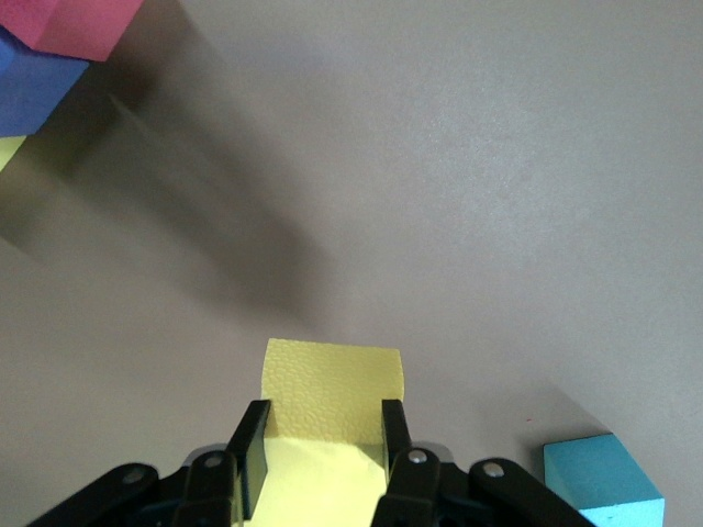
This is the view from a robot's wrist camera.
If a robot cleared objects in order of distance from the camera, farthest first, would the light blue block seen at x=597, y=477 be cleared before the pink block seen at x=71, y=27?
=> yes
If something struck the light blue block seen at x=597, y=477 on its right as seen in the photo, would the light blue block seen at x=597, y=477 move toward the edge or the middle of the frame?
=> the middle
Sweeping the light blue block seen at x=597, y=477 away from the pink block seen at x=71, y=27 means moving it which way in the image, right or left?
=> right
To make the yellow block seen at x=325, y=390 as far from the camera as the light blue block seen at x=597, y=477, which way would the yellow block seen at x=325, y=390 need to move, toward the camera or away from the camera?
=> away from the camera
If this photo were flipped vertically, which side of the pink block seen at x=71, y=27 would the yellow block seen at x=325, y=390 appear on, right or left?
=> right
